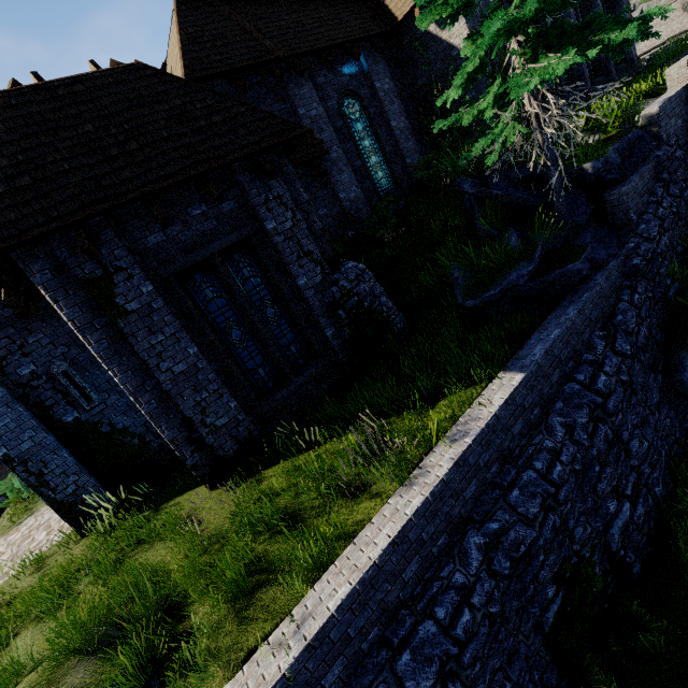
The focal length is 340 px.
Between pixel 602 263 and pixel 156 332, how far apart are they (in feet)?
33.3

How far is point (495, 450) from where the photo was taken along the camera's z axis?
5773mm

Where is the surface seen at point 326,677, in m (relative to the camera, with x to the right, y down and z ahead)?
(-0.21, 3.99, 4.11)

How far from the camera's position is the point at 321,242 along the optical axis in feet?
29.8

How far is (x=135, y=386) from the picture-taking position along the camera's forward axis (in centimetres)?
693

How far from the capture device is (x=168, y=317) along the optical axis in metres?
7.04

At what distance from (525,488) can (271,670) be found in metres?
4.37

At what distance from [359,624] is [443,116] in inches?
661

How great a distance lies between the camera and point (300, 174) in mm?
11977

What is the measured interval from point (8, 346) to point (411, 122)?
15.8 metres

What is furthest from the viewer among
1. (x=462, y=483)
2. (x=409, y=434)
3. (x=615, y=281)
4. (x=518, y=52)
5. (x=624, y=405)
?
(x=615, y=281)

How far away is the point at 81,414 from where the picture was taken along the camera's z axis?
29.1 feet

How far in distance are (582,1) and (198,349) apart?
22.9 meters

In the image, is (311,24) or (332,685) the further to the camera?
(311,24)

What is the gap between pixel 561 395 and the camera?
672 cm

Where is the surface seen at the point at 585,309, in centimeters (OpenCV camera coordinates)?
(515, -75, 734)

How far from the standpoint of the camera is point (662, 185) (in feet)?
30.5

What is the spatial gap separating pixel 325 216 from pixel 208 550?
419 inches

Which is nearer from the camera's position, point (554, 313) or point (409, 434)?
point (409, 434)

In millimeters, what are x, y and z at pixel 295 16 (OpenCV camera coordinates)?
(-1744, -11672, 12266)

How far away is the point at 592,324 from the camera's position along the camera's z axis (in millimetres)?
7543

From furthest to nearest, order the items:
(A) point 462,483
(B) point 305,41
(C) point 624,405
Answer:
(B) point 305,41 → (C) point 624,405 → (A) point 462,483

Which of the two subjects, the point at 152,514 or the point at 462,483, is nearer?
the point at 462,483
